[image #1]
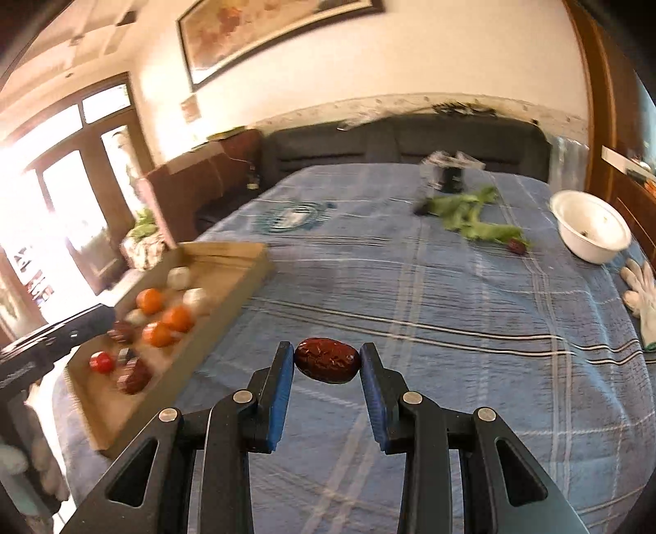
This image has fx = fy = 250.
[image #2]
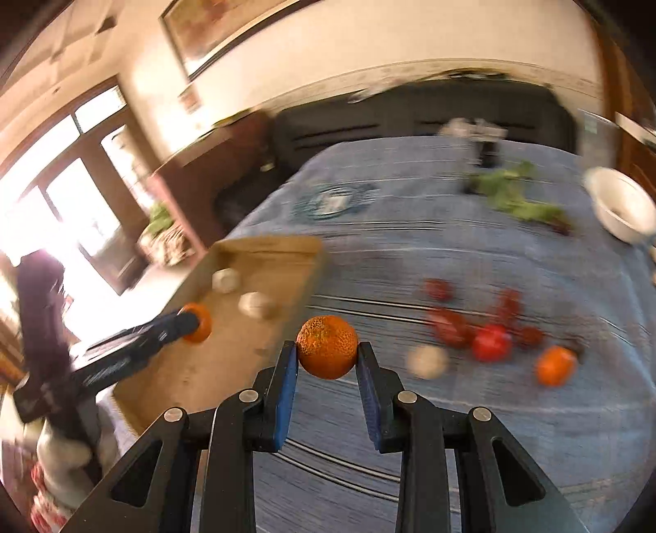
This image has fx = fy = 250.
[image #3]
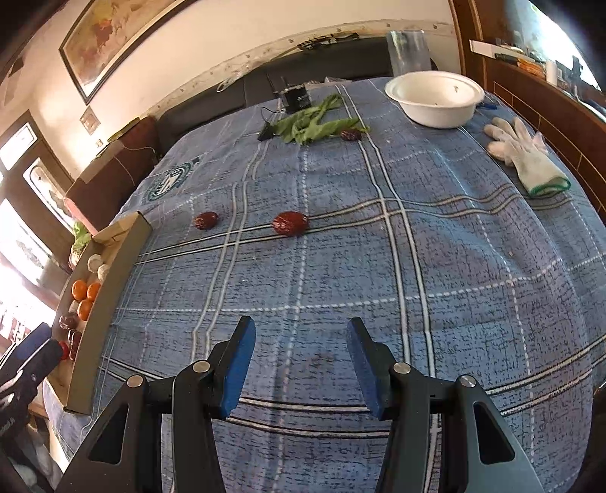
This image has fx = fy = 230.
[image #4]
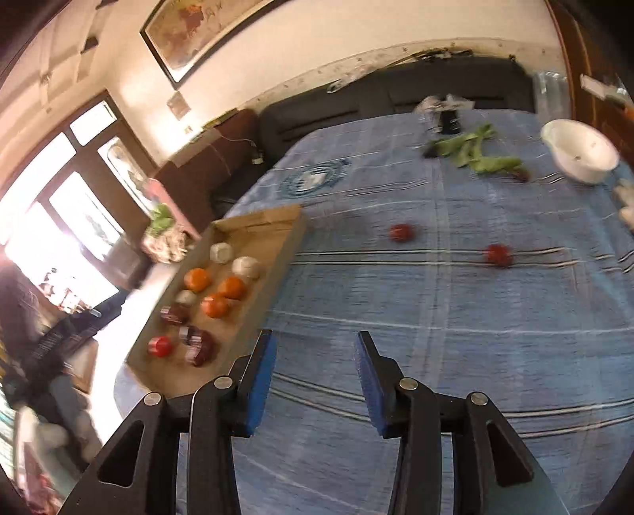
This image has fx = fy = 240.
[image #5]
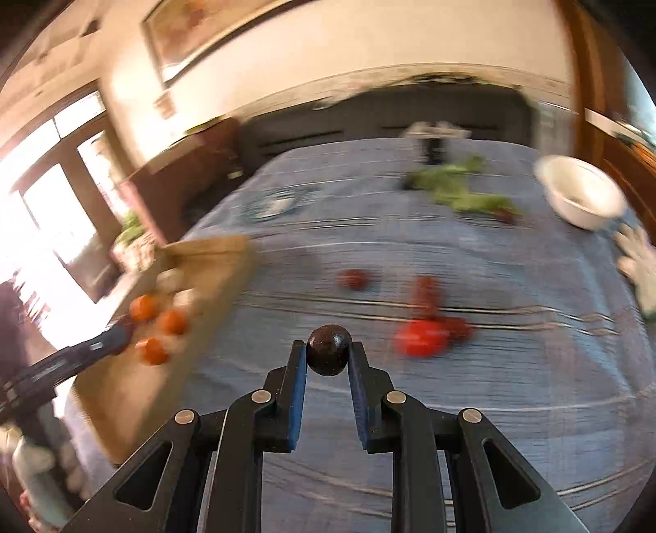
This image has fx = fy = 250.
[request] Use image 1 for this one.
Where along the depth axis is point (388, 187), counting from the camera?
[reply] It's about 47.8 cm away.
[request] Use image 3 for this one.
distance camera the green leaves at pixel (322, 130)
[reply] About 28.4 cm.
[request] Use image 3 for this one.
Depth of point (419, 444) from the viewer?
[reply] 4.0 cm or so.
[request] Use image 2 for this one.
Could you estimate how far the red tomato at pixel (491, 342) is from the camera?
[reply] It's 15.7 cm away.
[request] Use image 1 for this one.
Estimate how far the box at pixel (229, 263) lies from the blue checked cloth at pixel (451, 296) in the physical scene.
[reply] approx 29.5 cm
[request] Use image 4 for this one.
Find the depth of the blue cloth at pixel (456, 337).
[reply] It's about 16.5 cm away.
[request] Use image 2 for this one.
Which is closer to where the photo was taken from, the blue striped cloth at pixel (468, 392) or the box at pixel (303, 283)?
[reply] The blue striped cloth, by the look of it.
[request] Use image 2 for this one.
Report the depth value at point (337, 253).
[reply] I'd say 31.6 cm.
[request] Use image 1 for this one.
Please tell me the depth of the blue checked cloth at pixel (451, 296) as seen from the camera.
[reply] Approximately 22.1 cm.
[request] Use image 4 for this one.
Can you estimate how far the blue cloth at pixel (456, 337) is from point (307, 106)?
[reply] It's about 153.6 cm.
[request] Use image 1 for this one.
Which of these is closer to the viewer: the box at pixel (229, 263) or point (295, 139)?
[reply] Closer: the box at pixel (229, 263)
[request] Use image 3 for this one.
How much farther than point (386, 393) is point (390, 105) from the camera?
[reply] It's 24.5 cm farther away.
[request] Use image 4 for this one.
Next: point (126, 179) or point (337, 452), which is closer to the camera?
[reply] Point (337, 452) is nearer the lens.
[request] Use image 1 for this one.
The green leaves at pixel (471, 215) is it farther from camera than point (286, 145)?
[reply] nope
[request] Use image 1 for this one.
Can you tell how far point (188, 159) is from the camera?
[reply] Roughly 126.8 cm from the viewpoint.
